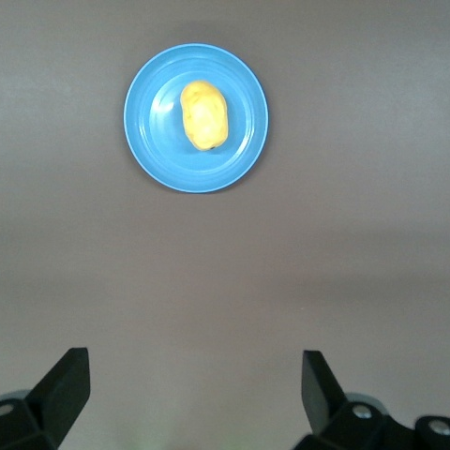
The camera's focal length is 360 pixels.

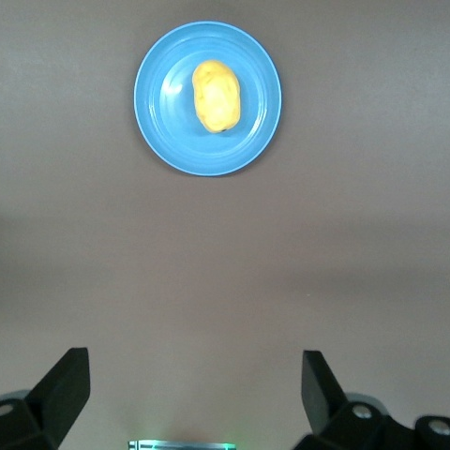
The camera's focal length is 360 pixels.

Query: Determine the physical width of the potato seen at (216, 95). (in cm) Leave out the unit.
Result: 5.9
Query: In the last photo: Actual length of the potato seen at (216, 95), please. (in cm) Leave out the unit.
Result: 9.0
